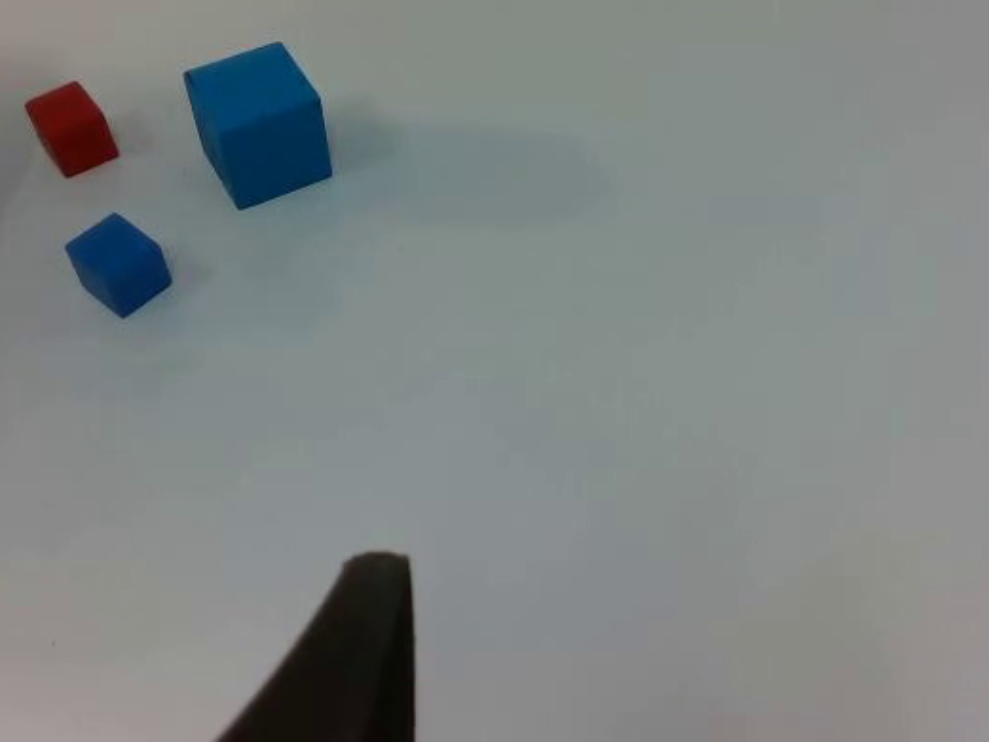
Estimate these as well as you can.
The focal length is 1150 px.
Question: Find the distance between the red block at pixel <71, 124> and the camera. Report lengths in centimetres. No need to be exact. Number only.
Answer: 55

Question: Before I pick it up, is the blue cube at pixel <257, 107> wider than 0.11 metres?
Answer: No.

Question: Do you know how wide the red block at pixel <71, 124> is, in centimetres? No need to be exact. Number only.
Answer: 3

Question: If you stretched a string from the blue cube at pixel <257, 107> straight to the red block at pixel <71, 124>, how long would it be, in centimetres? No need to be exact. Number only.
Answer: 10

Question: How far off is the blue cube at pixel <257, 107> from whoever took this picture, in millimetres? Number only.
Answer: 518

